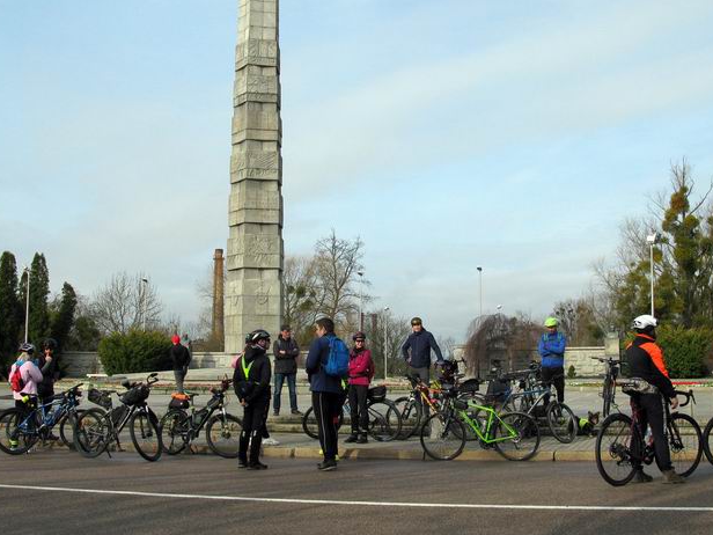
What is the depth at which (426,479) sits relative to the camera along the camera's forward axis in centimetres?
1111

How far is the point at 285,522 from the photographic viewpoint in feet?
27.3

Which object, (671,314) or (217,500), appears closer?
(217,500)

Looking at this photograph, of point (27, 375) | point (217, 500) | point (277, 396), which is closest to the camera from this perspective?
point (217, 500)

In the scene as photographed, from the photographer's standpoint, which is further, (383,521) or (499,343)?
(499,343)

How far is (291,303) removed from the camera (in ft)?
218

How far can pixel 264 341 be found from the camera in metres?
12.8

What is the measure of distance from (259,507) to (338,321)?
200 ft

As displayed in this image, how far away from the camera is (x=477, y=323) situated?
171 ft

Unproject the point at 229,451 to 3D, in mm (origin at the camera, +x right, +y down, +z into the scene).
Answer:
(-1900, 2752, 14180)

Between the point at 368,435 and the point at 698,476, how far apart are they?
21.2 ft

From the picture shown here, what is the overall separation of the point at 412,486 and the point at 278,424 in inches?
314

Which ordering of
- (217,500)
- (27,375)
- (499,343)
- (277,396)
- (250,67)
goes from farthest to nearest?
1. (499,343)
2. (250,67)
3. (277,396)
4. (27,375)
5. (217,500)

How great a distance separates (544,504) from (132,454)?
25.6 feet

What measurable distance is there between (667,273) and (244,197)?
28.4 m

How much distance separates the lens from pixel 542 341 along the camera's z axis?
49.5 feet

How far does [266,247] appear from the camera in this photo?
31.2 metres

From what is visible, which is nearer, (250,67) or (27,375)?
(27,375)

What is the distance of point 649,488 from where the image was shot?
9.99 m

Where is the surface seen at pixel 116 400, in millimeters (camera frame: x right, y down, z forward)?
(-7365, 4063, 29033)

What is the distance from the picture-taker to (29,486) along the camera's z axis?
430 inches

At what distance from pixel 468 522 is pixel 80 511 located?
3.77 metres

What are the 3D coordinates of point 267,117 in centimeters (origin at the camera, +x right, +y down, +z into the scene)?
(-294, -499, 3122)
